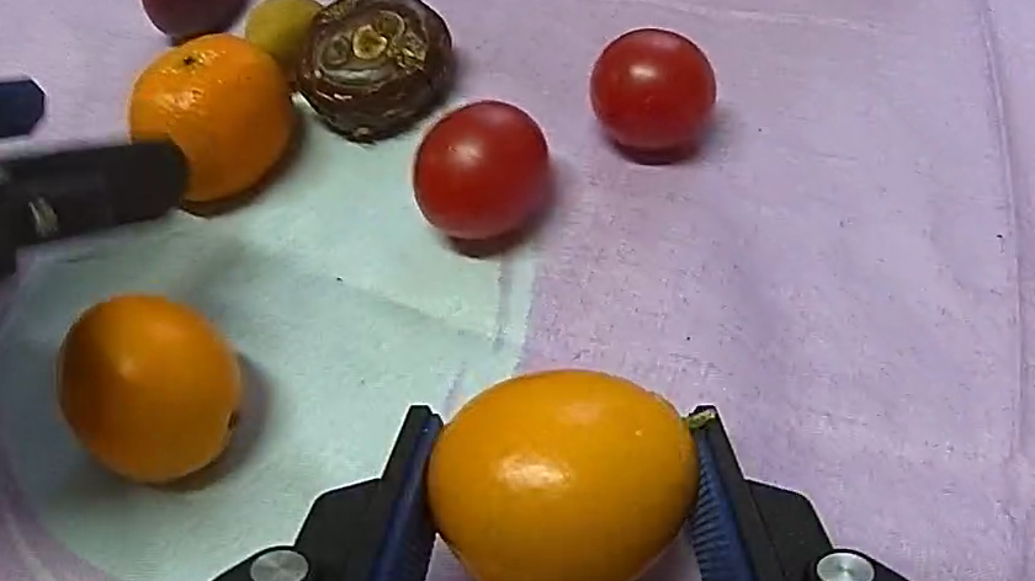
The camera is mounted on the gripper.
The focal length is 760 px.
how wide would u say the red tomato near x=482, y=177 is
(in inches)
1.1 inches.
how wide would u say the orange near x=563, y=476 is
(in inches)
1.4 inches.
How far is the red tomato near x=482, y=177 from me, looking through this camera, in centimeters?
15.4 centimeters.
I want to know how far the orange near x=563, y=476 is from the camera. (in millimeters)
93 millimeters.
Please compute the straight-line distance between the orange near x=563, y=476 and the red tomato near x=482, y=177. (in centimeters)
7.6 centimeters.
